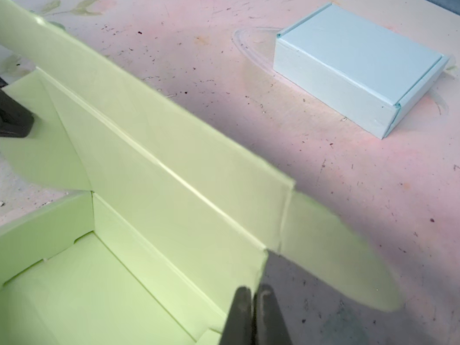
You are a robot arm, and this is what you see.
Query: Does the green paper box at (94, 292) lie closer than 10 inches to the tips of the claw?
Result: Yes
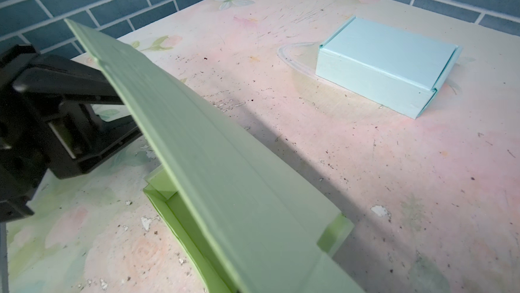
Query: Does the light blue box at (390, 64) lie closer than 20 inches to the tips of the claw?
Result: Yes
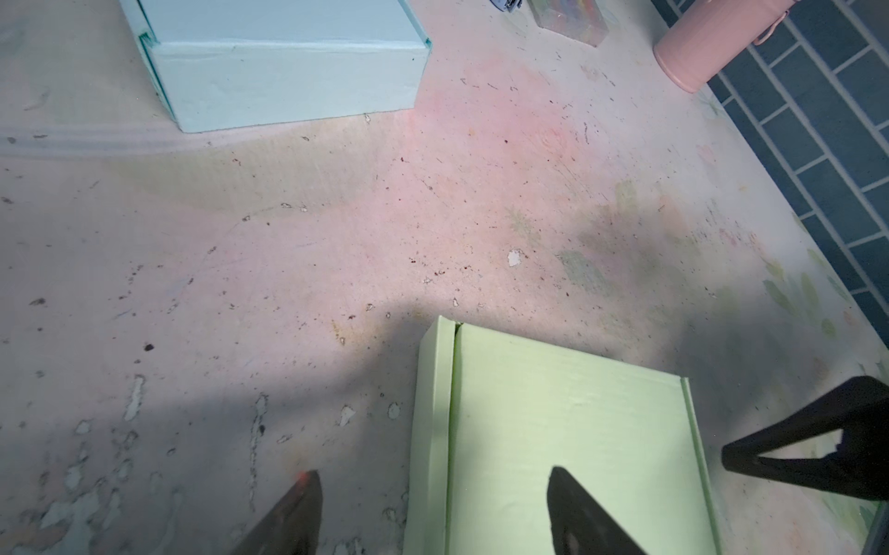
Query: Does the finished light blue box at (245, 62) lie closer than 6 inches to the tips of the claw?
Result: No
